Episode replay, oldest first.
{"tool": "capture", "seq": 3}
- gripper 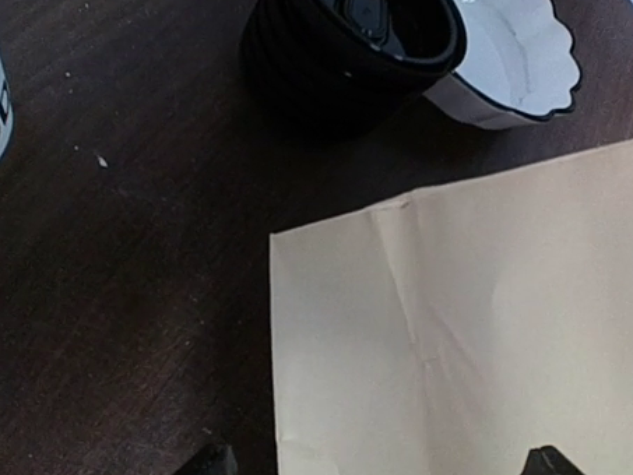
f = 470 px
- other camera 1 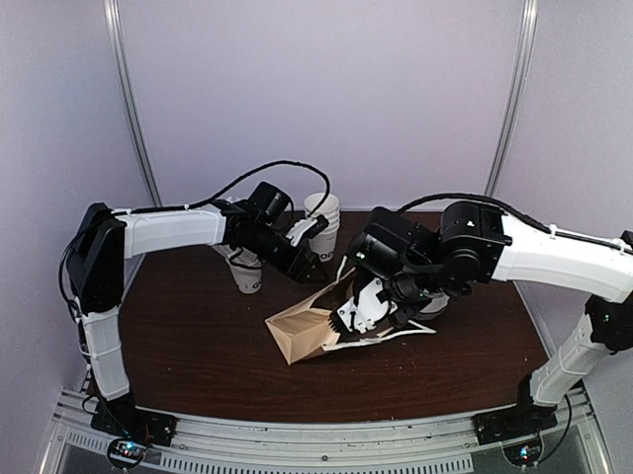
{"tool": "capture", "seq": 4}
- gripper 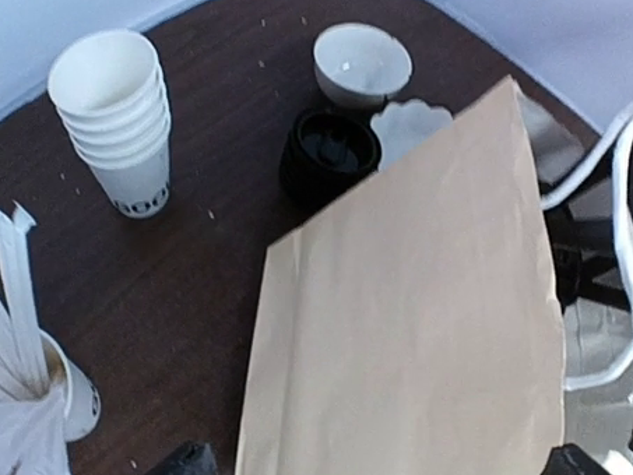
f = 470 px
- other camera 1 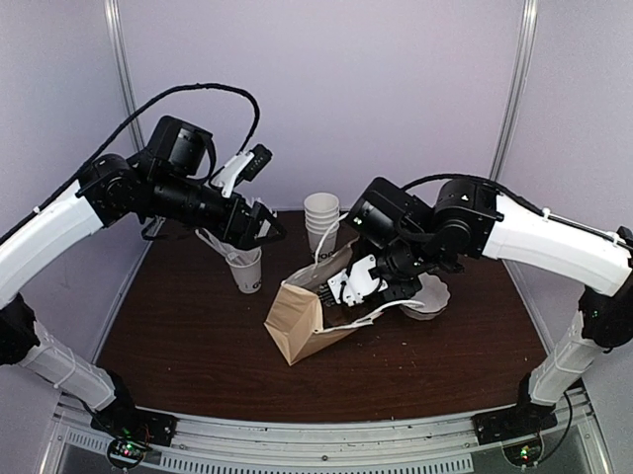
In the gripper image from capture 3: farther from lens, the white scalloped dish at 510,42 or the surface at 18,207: white scalloped dish at 510,42
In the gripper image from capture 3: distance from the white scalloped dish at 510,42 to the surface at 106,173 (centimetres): 28.0
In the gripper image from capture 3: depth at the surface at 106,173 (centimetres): 20.7
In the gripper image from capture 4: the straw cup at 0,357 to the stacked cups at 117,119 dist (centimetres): 19.3
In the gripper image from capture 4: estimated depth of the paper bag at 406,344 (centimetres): 23.7
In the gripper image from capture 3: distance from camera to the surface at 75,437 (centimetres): 17.6
